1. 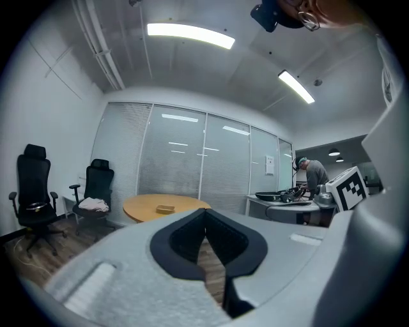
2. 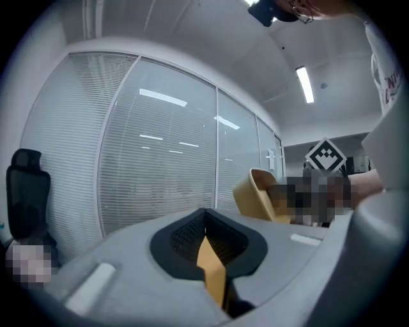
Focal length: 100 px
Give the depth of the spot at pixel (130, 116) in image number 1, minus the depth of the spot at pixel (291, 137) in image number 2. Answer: -130 centimeters.
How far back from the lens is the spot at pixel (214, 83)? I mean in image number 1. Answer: 209 centimeters.
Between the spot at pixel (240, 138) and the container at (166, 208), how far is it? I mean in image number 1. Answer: 199 centimeters.
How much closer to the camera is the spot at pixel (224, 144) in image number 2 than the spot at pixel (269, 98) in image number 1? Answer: 120 centimeters.
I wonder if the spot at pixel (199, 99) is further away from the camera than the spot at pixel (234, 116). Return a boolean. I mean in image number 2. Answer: False
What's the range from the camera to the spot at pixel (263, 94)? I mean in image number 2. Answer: 243 centimeters.
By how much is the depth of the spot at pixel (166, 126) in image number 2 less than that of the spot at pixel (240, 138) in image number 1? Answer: 126 centimeters.
